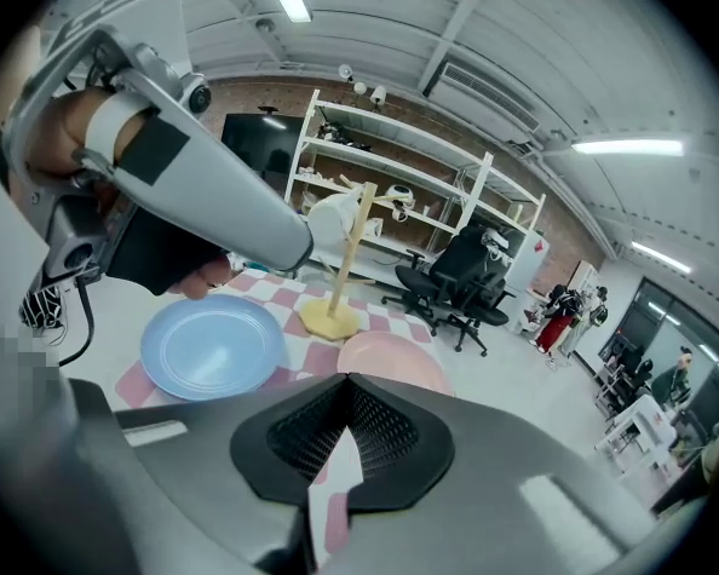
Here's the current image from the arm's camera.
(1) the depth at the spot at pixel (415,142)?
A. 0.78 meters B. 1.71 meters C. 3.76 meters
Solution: B
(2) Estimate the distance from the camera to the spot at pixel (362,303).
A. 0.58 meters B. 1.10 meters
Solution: A
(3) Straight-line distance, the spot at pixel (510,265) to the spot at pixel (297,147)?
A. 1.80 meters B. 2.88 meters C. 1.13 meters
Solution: B
